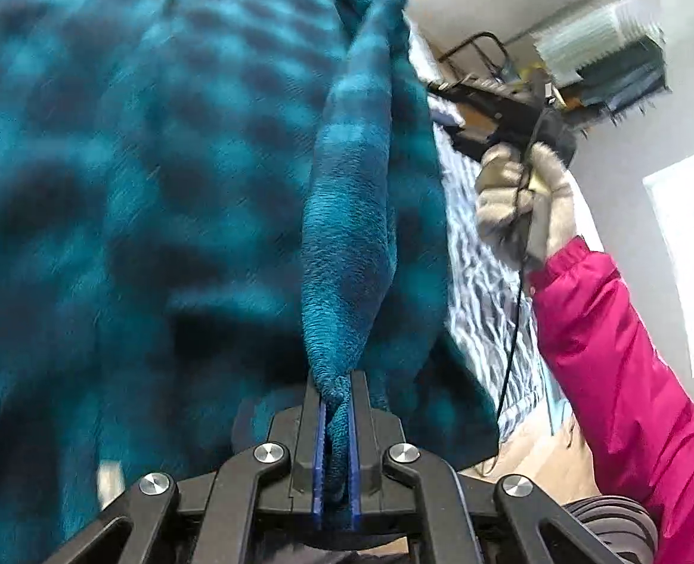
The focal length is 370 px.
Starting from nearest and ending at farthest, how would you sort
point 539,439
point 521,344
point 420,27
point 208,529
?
point 208,529 < point 521,344 < point 539,439 < point 420,27

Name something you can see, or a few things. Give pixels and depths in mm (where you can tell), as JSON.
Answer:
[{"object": "striped bed", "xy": [482, 269], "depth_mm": 421}, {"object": "teal plaid garment", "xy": [94, 198]}]

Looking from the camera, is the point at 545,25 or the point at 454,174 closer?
the point at 454,174

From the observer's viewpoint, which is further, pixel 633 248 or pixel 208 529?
pixel 633 248

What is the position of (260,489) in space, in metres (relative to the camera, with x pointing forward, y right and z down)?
(0.070, -0.019, 0.046)

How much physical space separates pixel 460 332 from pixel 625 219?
121.19 inches

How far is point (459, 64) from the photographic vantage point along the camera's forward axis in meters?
1.90

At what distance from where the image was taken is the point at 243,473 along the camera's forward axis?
2.83 inches

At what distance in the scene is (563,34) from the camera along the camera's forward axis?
4.645 ft

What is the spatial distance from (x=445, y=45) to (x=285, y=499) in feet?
8.07

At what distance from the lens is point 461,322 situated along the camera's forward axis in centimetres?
35.9

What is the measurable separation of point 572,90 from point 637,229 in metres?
1.31

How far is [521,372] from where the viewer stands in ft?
1.36

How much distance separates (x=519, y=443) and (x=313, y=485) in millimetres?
1331

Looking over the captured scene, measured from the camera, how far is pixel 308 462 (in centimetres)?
7.8

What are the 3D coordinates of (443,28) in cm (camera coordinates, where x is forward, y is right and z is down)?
(176.4, 58.9, -150.5)

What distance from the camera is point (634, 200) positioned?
232.6 centimetres

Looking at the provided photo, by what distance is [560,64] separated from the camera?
1661mm
